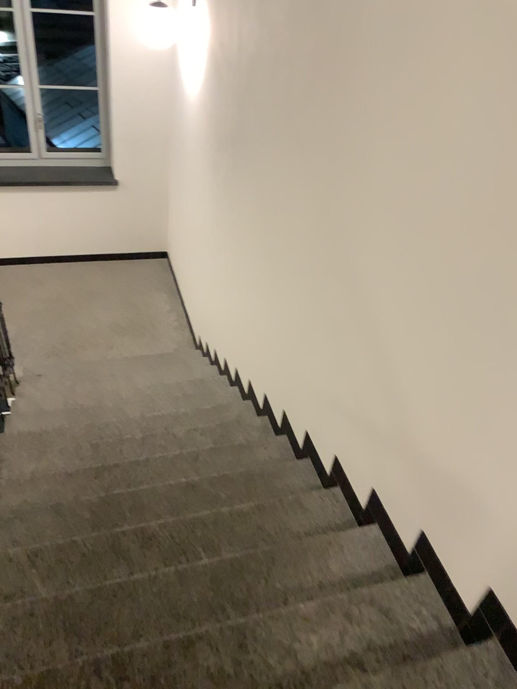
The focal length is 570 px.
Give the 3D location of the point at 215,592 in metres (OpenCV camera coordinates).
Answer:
(-0.14, 0.87, 1.96)

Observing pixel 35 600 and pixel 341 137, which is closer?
pixel 35 600

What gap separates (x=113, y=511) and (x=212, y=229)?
261 cm

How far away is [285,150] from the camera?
2.88 meters

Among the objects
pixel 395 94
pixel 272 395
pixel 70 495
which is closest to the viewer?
pixel 395 94

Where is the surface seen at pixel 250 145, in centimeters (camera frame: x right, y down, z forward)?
(-4, -115, 344)

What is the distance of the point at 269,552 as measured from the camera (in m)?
2.18

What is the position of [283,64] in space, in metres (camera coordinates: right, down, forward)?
(0.12, -1.34, 2.81)

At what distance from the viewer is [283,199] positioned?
2.98 m

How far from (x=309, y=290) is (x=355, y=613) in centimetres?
144

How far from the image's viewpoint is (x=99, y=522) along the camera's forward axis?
7.91 feet

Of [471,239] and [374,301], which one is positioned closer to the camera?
[471,239]

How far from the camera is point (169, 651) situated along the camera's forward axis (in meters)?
1.66

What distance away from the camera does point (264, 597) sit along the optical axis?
6.35 ft

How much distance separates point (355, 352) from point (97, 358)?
3.14 metres

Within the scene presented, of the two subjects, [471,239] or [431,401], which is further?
[431,401]

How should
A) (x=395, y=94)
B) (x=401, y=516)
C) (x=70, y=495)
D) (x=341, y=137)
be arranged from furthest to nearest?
(x=70, y=495) > (x=341, y=137) > (x=401, y=516) > (x=395, y=94)

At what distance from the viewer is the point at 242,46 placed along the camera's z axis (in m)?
3.48

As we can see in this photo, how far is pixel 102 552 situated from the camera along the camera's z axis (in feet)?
7.21

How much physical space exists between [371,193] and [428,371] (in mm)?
695

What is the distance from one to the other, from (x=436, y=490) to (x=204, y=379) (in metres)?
2.76

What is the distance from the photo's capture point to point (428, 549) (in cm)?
193

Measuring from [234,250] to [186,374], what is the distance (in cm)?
113
